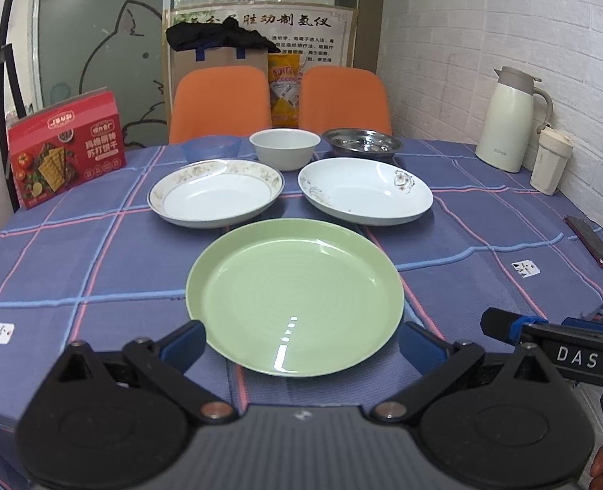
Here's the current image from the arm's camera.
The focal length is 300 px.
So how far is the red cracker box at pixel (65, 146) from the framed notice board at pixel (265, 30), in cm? about 117.2 cm
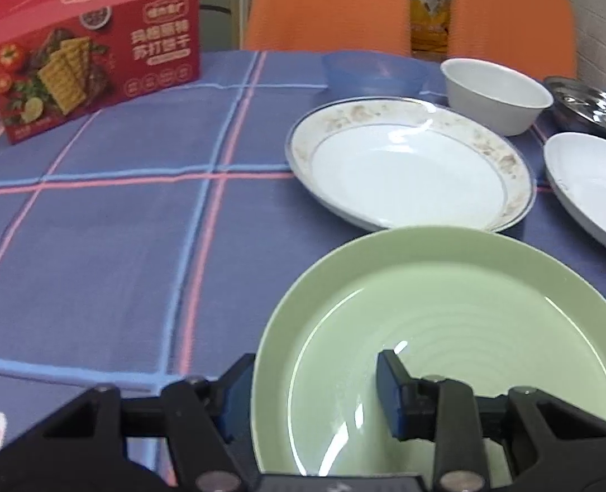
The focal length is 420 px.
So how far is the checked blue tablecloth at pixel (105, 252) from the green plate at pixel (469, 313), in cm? about 20.8 cm
